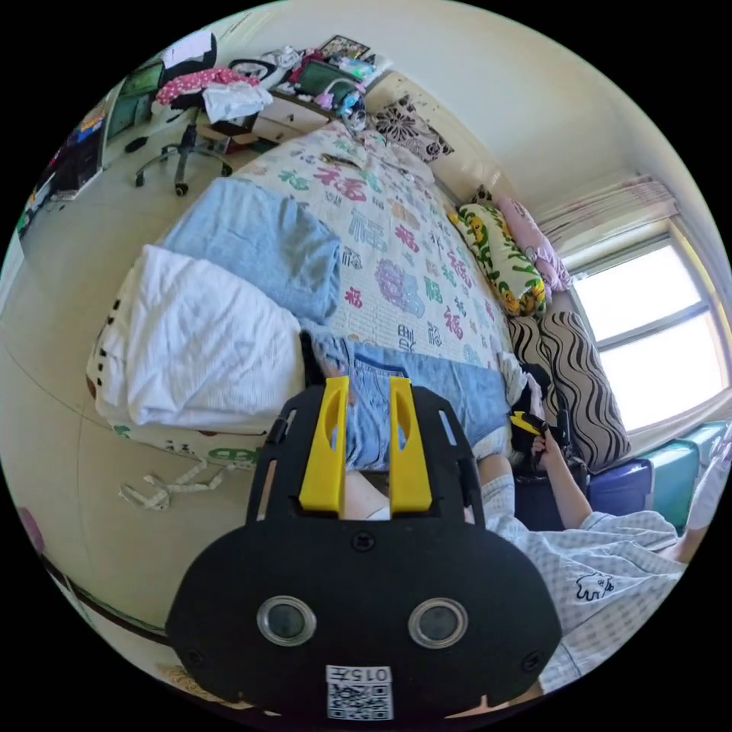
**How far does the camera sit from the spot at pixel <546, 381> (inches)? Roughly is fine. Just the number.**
39

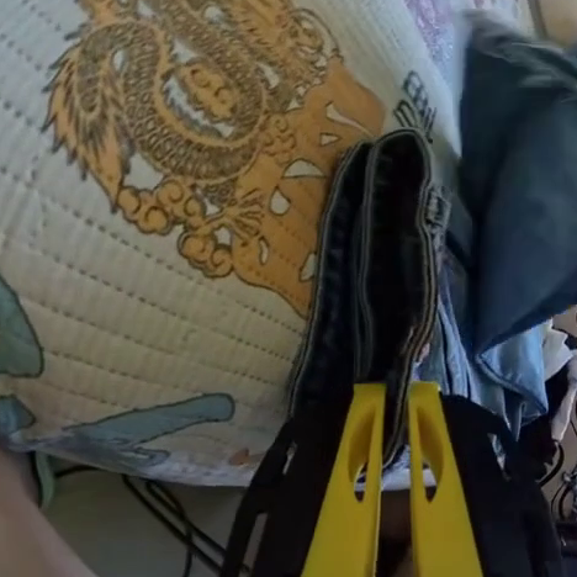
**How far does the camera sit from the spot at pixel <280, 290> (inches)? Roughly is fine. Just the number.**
6

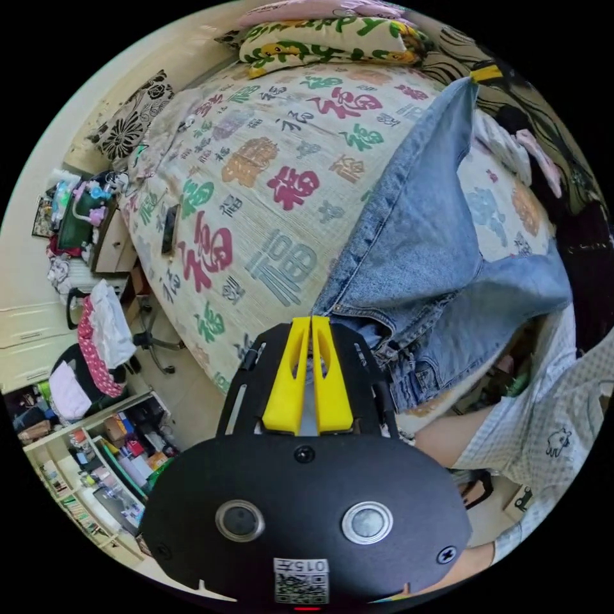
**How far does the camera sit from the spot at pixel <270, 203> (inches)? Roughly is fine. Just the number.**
16

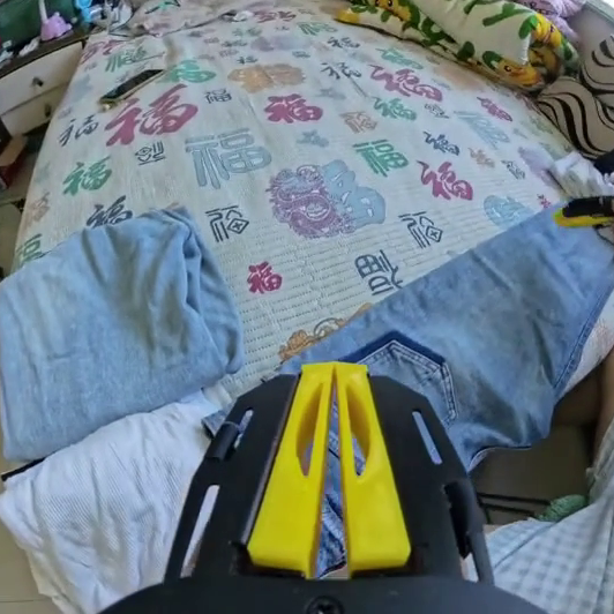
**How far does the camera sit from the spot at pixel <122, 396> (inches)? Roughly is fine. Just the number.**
11

